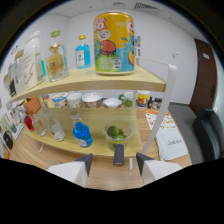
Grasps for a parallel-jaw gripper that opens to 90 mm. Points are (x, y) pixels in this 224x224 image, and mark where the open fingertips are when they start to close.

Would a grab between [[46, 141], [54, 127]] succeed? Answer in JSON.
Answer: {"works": false, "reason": "misses"}

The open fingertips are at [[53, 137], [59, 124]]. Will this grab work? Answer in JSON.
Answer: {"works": false, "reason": "misses"}

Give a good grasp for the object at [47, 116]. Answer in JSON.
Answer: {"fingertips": [[45, 125], [57, 117]]}

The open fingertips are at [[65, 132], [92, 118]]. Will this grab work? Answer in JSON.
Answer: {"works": true}

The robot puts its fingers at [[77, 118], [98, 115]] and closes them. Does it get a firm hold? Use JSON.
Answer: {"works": false, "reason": "slips"}

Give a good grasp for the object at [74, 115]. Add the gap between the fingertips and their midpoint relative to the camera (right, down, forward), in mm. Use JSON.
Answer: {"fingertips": [[67, 126], [89, 122]], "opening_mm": 50, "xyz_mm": [-72, 26, 175]}

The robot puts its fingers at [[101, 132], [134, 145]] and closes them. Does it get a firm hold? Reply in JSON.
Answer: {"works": true}

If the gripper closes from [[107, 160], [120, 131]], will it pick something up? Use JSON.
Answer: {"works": false, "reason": "finger_hits_object"}

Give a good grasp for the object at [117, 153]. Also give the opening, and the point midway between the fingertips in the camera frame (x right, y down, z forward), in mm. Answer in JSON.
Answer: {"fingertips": [[101, 137], [132, 145]], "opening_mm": 74, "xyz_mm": [10, 65, 187]}

